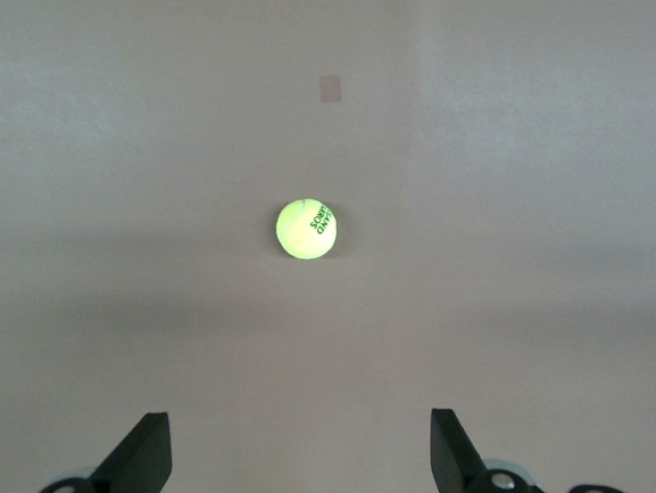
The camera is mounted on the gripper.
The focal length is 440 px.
- What's the 3D distance the spot at (594, 469) to the spot at (388, 260)?
- approximately 42.4 cm
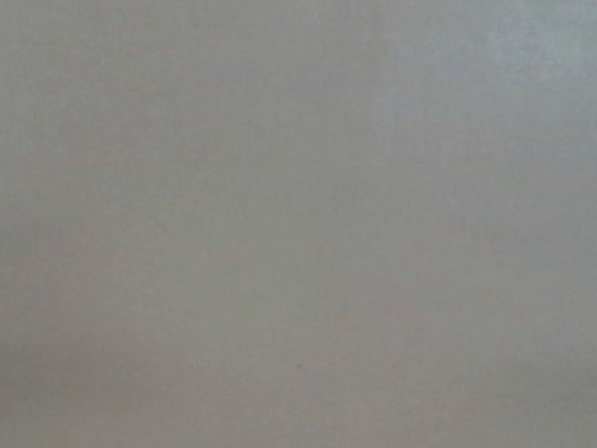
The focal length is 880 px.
- What's the 3D distance the spot at (397, 419) to the spot at (483, 235)?
- approximately 13.4 cm
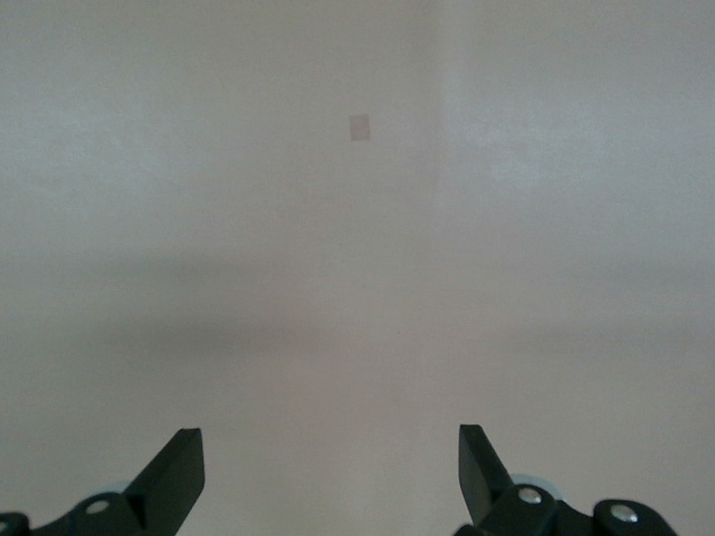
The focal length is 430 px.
- What's the 3D distance the spot at (649, 200) to the spot at (266, 422)?
- approximately 57.5 cm
